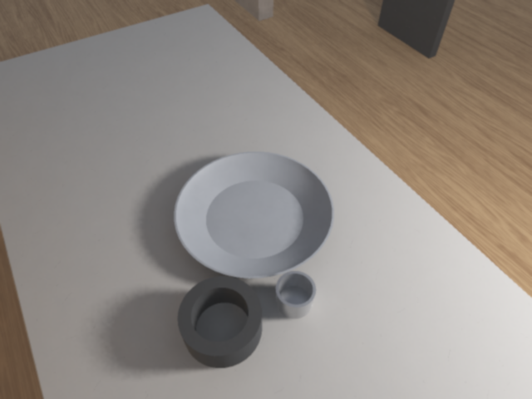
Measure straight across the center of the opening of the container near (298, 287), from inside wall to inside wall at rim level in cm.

4.8

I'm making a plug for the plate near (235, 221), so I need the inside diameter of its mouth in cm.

25.7

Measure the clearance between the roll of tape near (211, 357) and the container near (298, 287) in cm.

2.6

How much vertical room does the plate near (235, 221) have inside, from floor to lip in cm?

2.6

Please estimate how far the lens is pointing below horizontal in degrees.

51

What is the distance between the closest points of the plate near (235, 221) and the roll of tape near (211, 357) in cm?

1.1

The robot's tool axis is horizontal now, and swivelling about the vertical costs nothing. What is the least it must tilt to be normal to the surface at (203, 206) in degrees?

64

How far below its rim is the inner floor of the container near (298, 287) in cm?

3.5

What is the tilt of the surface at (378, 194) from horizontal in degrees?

0

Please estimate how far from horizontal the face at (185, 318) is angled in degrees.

0

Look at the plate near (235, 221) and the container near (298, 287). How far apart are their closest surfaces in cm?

0.7

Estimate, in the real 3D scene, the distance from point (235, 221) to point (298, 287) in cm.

16.0

